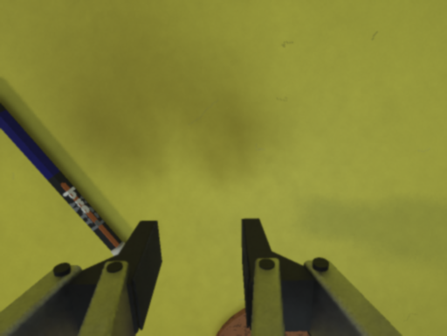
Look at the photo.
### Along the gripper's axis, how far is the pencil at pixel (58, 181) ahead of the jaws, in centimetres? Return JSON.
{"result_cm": 3.2}

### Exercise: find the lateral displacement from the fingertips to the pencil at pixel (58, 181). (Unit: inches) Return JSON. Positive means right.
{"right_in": -2.7}

